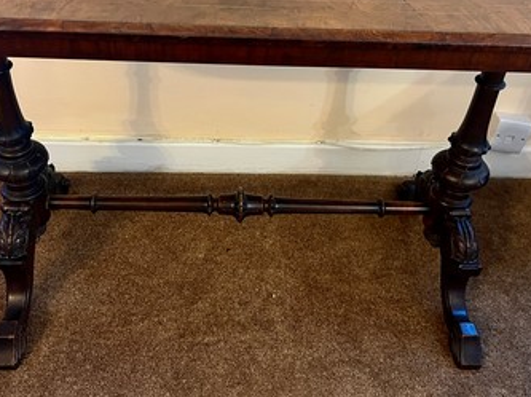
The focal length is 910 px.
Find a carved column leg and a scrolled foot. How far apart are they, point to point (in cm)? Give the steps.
Carved column leg: pixel (15, 208), depth: about 167.7 cm
Scrolled foot: pixel (460, 314), depth: about 171.6 cm
Gap in the image plane: about 85.5 cm
Depth gap = 171.6 - 167.7 = 3.9 cm
Straight-line distance = sqrt(gap in the image plane^2 + depth gap^2) = sqrt(85.5^2 + 3.9^2) = 85.6 cm
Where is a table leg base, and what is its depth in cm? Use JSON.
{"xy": [8, 343], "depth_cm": 163.4}
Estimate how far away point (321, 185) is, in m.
2.06
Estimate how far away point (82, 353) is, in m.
1.67
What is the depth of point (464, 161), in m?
1.66
